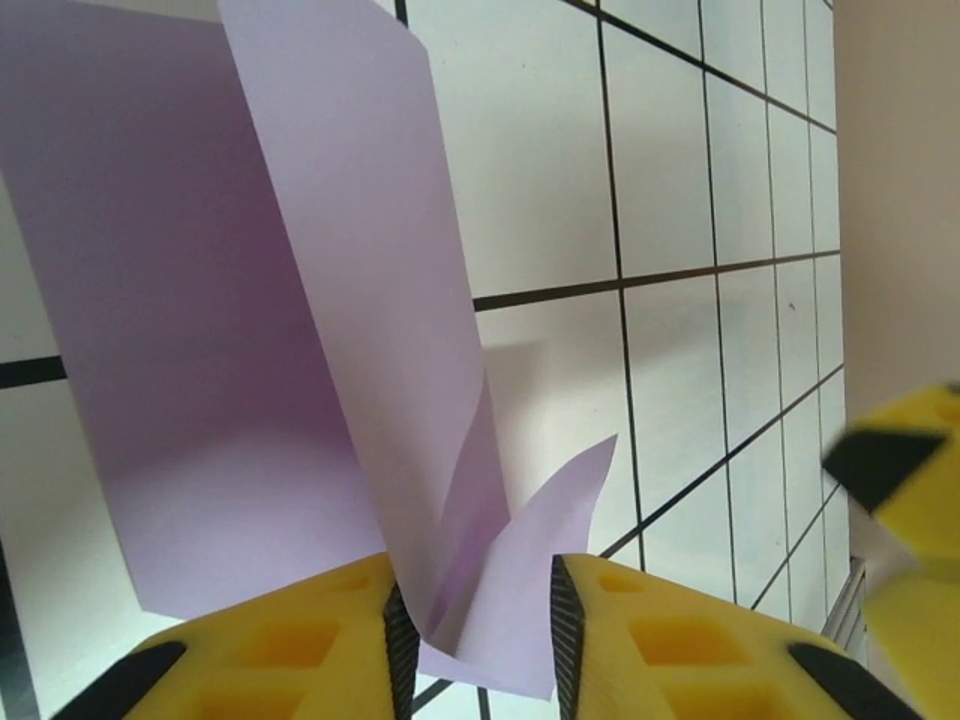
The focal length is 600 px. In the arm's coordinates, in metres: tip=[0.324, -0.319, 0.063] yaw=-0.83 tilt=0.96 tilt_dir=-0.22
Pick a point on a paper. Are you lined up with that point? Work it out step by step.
Paper: at (225, 300)
Where the gripper would land if lowered vertically: (298, 525)
Gap right in the picture ≈ -0.017 m
Gap up in the picture ≈ 0.047 m
Picture right, in the arm's axes = (cos(yaw), sin(yaw)) = (cos(-0.83), sin(-0.83)) = (0.675, -0.738)
Picture up, in the arm's axes = (-sin(yaw), cos(yaw)) = (0.738, 0.675)
Move = gap right × picture right + gap up × picture up = -0.017 × (0.675, -0.738) + 0.047 × (0.738, 0.675) = (0.023, 0.044) m
Target = tip + move = (0.324, -0.319) + (0.023, 0.044) = (0.347, -0.275) m
Length of the move = √(0.023² + 0.044²) = 0.050 m
Lined up (within 0.02 m)? 0.050 ≥ 0.02, so no
